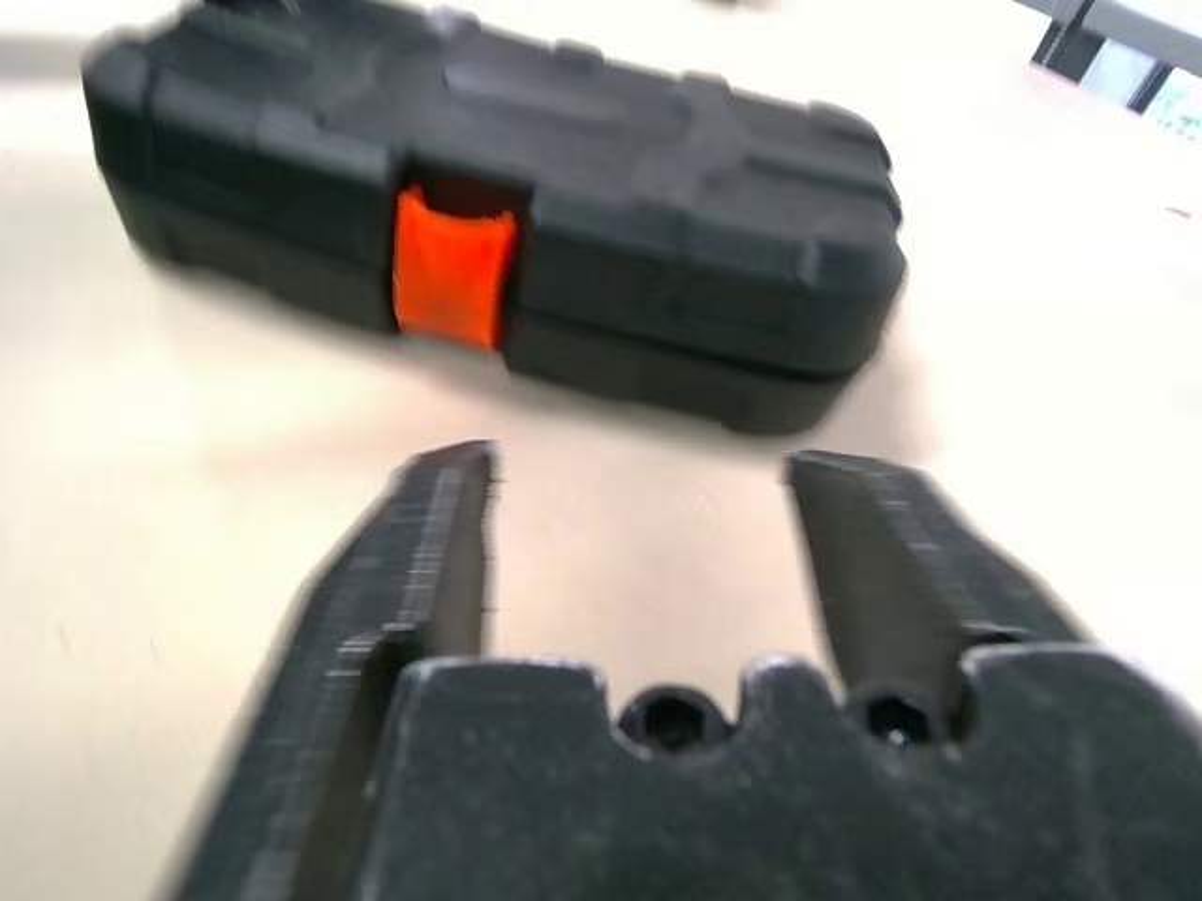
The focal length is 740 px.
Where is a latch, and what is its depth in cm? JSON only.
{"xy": [455, 263], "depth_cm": 19.1}
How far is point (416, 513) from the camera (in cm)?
7.9
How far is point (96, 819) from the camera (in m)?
0.126
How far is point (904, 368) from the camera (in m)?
0.269
